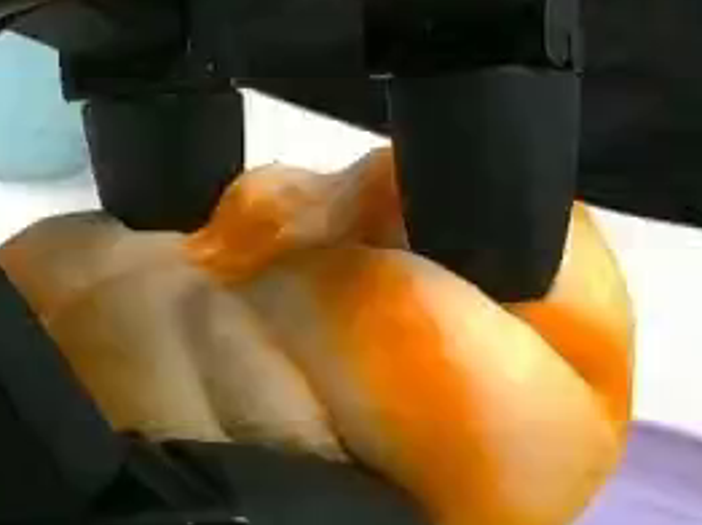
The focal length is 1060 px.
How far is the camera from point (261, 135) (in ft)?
1.54

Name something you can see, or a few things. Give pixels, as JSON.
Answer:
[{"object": "bread", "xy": [387, 381]}]

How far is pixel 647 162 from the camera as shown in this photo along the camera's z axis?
716 mm

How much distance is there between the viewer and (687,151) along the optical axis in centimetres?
71.1

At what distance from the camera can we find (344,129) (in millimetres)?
502

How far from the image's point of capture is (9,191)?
370 millimetres

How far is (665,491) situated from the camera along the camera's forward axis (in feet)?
1.02

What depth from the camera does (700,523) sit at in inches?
12.12

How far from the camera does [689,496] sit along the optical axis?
1.018ft
